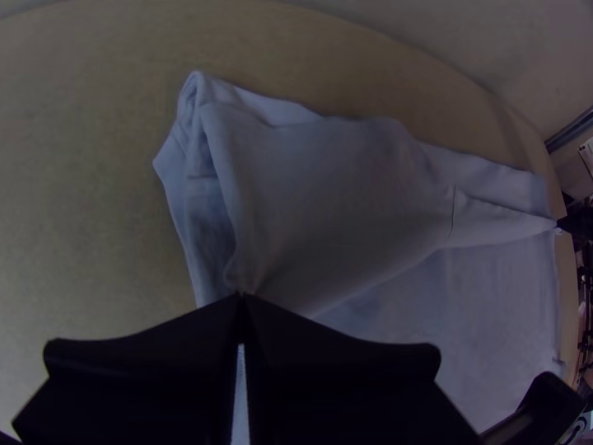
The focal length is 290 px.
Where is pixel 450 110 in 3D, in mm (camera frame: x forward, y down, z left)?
(321, -146, -214)

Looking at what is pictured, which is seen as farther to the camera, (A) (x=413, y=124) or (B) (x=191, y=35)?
(A) (x=413, y=124)

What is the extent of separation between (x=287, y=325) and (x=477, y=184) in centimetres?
29.2

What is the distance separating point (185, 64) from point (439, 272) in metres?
0.267

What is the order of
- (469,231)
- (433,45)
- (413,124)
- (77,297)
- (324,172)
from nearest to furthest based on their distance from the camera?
(77,297) < (324,172) < (469,231) < (413,124) < (433,45)

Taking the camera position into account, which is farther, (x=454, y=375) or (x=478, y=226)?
(x=478, y=226)

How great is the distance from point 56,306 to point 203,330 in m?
0.123

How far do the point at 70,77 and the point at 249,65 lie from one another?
6.03 inches

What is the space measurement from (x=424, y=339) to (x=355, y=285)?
0.084 metres

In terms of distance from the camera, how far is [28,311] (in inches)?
4.02

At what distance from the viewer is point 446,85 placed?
0.350 m

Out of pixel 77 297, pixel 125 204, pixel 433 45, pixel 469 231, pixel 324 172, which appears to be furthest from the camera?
pixel 433 45

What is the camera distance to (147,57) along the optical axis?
0.182 m

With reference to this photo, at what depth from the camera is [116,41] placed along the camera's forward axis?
0.177 metres

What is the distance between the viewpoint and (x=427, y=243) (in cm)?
20.3

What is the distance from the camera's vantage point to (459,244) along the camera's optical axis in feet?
0.753

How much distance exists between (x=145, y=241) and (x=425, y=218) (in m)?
0.199

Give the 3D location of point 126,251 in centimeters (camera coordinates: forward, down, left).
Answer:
(13.8, 1.6, 9.4)

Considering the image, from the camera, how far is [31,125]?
0.130 m

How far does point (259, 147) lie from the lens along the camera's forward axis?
17.4cm

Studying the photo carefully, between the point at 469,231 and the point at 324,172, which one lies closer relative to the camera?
the point at 324,172

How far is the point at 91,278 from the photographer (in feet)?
0.411

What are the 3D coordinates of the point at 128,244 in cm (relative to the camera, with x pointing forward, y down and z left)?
(13.9, 1.2, 9.3)
